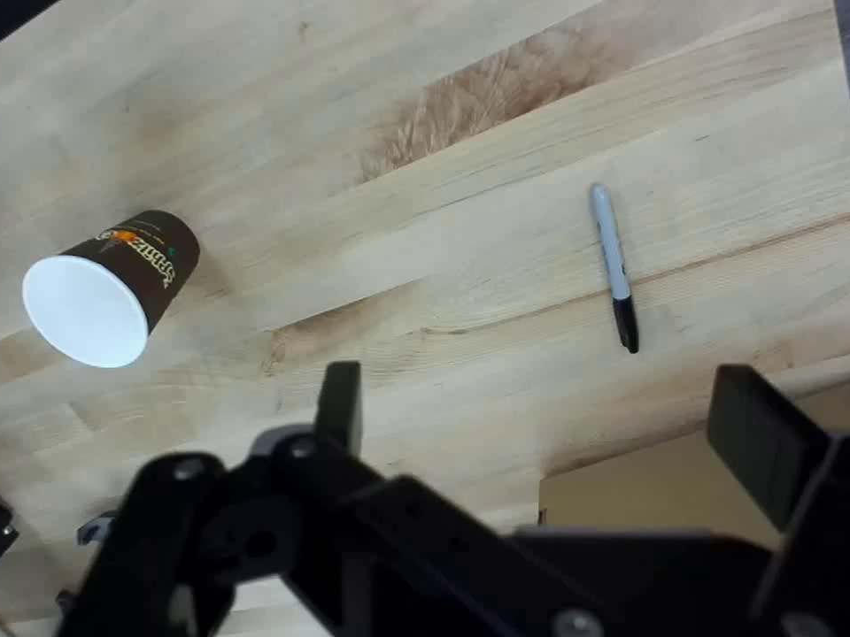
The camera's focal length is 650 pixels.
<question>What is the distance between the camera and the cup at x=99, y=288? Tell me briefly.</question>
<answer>Looks like 16.6 inches.</answer>
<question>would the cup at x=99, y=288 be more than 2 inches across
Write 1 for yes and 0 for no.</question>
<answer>1</answer>
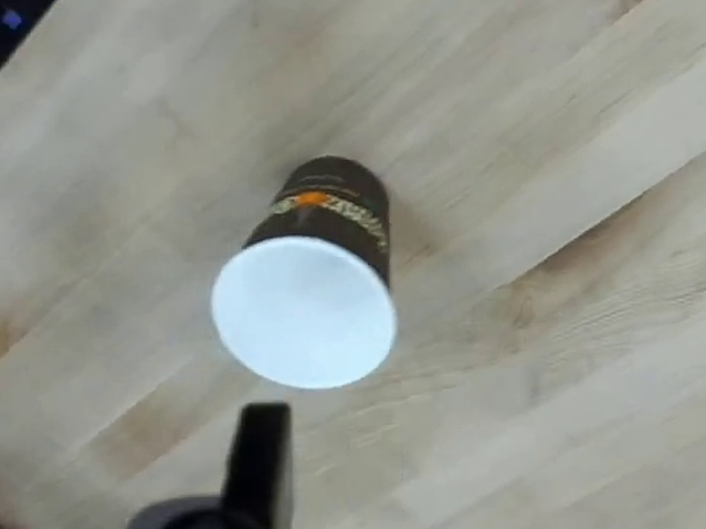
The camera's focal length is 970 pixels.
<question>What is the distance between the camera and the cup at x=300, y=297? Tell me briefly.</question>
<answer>Looks like 17.7 inches.</answer>
